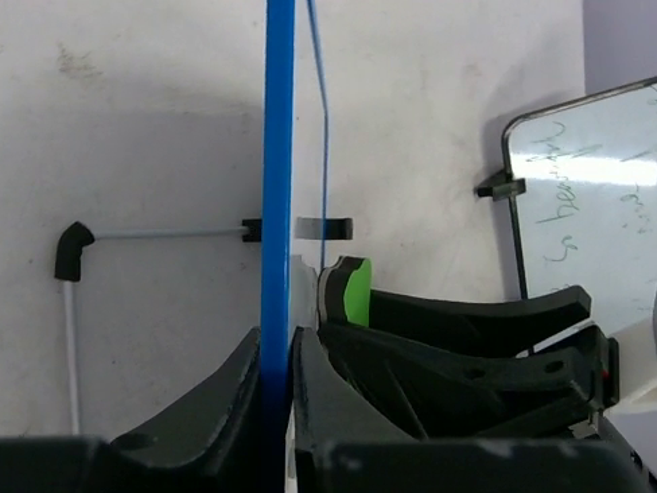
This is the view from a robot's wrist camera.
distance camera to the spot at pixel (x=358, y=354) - 26 centimeters
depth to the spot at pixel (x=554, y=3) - 59 centimeters
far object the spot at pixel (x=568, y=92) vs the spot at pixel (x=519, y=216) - the spot at pixel (x=568, y=92)
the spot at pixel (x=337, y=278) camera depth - 27 centimeters
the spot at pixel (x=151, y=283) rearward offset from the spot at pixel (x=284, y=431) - 15 centimeters
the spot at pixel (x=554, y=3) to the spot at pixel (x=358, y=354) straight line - 51 centimeters
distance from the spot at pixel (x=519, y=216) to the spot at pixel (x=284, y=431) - 43 centimeters
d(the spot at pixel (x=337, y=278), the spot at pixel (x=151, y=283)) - 9 centimeters
